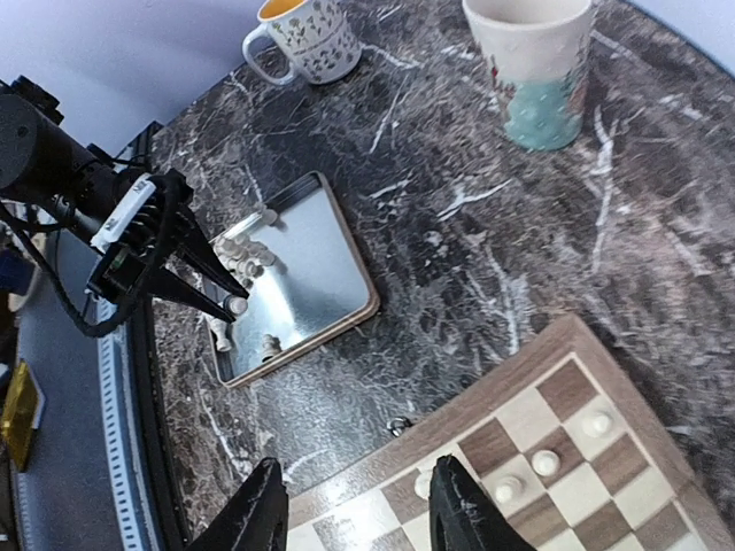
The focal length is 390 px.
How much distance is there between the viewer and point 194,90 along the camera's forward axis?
0.65 meters

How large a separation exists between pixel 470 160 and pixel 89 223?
0.31 meters

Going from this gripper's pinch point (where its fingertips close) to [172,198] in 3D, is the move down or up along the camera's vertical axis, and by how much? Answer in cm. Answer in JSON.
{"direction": "up", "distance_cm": 9.0}

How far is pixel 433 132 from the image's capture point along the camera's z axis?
1.193 feet

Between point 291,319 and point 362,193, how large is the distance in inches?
5.36

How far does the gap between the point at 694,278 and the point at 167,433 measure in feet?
1.65

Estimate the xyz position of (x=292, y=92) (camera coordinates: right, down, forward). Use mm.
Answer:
(-88, -249, 490)

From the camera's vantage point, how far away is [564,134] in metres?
0.28

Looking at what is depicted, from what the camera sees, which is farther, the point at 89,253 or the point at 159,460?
the point at 89,253

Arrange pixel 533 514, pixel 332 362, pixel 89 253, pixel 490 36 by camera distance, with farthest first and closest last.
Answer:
pixel 89 253 > pixel 332 362 > pixel 490 36 > pixel 533 514

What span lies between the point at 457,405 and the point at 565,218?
16.7cm

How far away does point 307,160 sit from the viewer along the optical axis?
1.384ft

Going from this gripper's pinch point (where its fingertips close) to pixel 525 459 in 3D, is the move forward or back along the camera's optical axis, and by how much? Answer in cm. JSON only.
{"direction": "forward", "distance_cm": 11.7}

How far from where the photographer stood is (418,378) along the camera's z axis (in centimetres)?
28.5

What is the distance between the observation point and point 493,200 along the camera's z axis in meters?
0.31

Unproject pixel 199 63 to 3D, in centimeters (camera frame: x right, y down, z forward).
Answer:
(-29.1, -39.2, 61.4)

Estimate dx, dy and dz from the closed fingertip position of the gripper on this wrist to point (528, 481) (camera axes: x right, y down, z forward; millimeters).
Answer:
(105, 74, 110)

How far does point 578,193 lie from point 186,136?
1.853ft

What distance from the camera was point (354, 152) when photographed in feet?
1.30

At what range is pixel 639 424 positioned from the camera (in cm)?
18.6

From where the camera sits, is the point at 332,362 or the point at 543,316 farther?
the point at 332,362

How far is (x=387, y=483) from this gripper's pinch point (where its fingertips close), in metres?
0.17

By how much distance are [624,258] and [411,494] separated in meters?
0.23

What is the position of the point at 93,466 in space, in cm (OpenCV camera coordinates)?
(-34.4, 24.8, 39.4)

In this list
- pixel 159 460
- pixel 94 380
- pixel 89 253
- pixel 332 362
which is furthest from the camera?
pixel 89 253

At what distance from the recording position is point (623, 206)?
0.856 ft

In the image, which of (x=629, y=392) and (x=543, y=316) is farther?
(x=543, y=316)
